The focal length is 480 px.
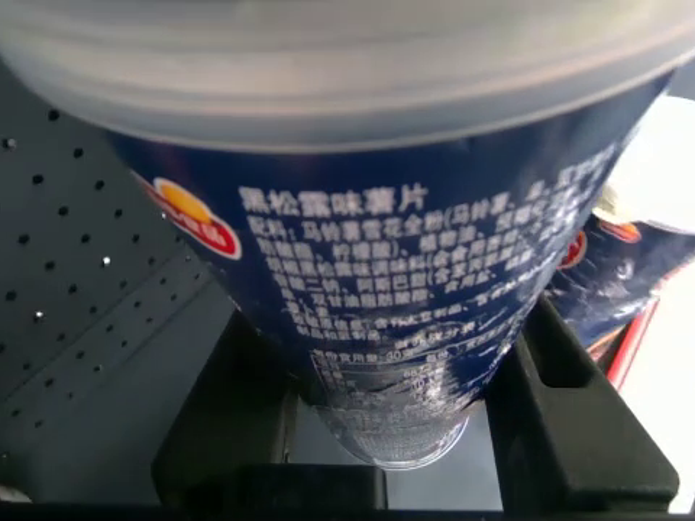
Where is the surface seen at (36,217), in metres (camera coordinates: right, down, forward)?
(-0.172, -0.024, 0.260)

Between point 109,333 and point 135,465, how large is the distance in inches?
3.47

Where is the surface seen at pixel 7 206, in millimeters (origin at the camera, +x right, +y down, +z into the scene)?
(-177, -28, 245)

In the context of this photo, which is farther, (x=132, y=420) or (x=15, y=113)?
(x=132, y=420)

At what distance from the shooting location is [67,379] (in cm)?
30.5

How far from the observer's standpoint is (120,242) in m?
0.309

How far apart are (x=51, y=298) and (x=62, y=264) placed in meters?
0.022

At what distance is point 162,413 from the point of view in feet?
1.056

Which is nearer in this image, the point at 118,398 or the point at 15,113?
the point at 15,113

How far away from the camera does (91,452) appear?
11.87 inches

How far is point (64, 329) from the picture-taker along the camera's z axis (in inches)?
11.53

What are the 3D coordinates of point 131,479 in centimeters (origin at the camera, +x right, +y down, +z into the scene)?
(-13.7, 13.9, 29.5)

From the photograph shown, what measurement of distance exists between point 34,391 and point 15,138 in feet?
0.508

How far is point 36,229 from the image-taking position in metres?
0.262

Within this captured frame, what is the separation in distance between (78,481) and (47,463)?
0.079 feet

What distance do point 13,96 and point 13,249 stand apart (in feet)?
0.265

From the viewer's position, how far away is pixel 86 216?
28.4 cm

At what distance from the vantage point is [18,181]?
9.65 inches

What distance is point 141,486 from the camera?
295 mm

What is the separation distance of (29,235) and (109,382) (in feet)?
0.398
